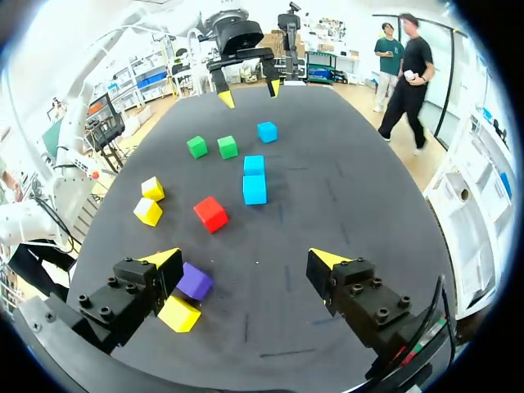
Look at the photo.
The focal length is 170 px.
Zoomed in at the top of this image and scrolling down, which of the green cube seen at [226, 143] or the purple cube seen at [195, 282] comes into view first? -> the green cube
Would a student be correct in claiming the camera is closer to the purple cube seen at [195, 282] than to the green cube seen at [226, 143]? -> yes
